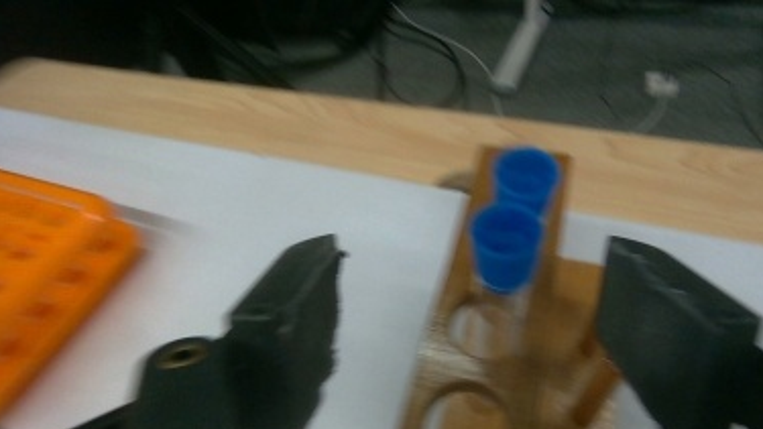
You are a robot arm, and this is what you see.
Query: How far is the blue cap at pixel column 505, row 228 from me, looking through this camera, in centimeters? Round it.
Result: The camera is 10 centimeters from the blue cap at pixel column 505, row 228.
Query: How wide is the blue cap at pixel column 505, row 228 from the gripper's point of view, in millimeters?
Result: Approximately 14 millimeters.
